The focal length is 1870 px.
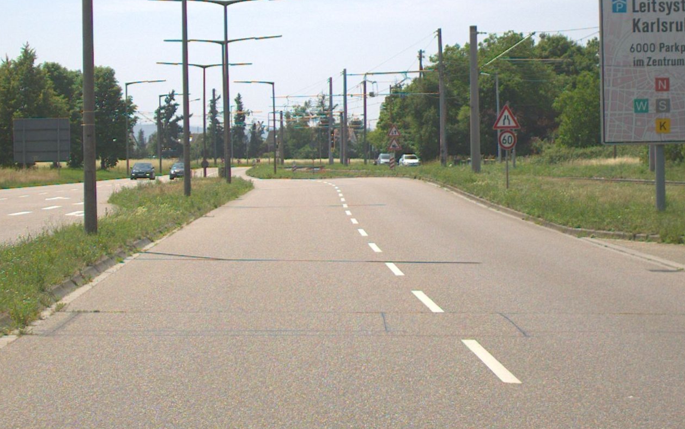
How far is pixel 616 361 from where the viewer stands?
1450cm

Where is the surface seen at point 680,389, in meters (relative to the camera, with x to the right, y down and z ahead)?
(2.30, 1.18, 12.79)

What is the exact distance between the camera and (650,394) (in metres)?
12.5

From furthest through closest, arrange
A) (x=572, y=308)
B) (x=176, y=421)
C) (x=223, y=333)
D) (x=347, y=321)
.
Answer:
(x=572, y=308) > (x=347, y=321) > (x=223, y=333) > (x=176, y=421)

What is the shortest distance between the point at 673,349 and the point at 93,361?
4780 millimetres

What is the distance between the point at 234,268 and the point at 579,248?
26.5 feet

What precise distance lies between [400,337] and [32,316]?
3.38 m

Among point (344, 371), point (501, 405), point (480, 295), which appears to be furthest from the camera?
point (480, 295)

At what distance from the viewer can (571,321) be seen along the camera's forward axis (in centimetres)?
1797

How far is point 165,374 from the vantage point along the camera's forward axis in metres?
13.2

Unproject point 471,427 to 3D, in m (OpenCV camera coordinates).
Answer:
(0.74, 1.21, 10.74)

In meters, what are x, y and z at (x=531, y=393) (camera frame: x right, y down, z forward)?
(1.26, 1.17, 12.45)

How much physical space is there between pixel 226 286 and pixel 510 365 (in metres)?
8.83

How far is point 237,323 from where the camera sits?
17546 mm

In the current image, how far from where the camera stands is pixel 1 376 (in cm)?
1312

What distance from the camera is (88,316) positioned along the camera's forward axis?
59.2 feet

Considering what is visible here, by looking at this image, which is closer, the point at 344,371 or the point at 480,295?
the point at 344,371

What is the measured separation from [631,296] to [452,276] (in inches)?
156

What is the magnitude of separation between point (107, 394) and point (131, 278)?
11.6 meters

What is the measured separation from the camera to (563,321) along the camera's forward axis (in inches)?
709

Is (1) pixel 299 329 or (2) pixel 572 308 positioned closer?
(1) pixel 299 329

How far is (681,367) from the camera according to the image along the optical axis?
14.1 metres

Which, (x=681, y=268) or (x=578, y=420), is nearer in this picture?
(x=578, y=420)
